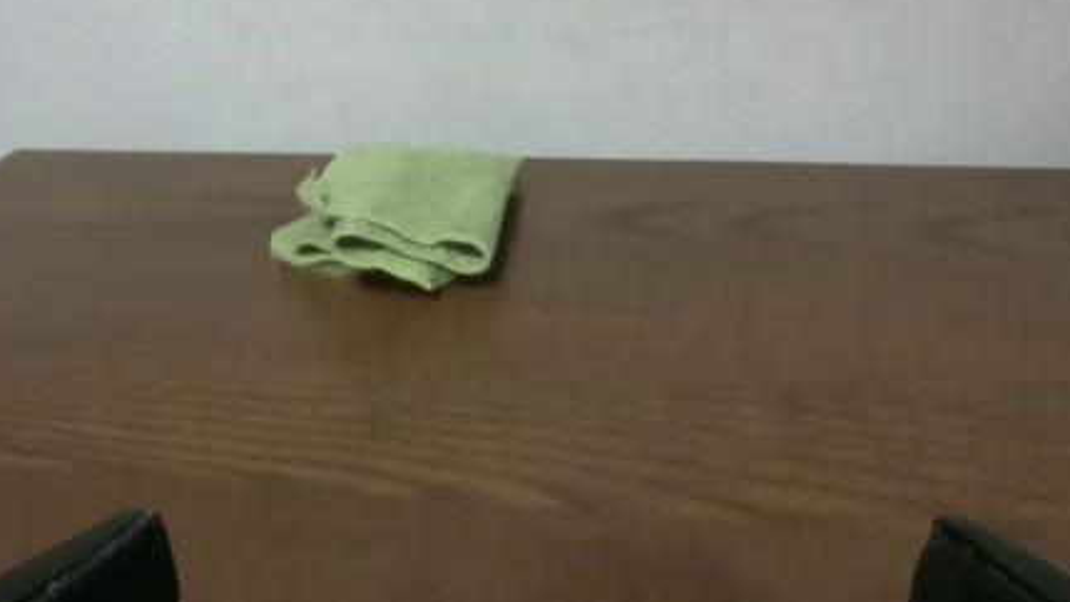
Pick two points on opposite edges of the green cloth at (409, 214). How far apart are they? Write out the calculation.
Actual span ≈ 12.5 cm
Edge pixels: (301, 198), (497, 227)
Apparent span = √((497 − 301)² + (227 − 198)²) = 198 px
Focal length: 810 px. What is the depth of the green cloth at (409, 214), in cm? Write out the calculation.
Distance from the camera = focal length × actual span / apparent span = 810 × 12.5 / 198 = 51.1 cm
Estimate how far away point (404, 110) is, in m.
0.66
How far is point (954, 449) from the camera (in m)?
0.34
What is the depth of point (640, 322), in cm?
43.6
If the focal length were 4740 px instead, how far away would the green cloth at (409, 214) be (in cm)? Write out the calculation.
Distance from the camera = focal length × actual span / apparent span = 4740 × 12.5 / 198 = 299.2 cm
